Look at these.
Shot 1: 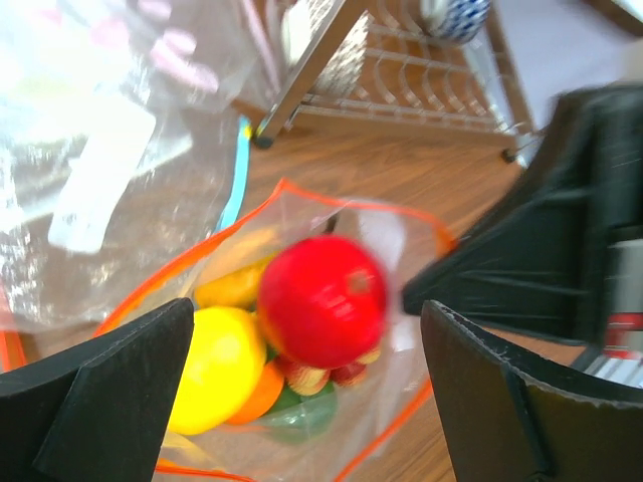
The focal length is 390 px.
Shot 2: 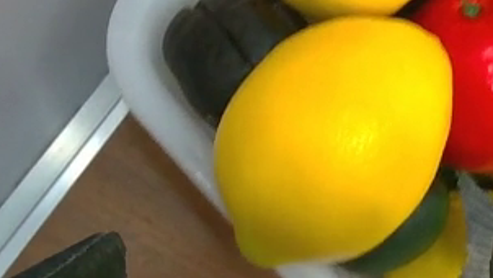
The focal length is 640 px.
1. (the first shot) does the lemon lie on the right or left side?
left
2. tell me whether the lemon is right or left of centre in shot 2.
right
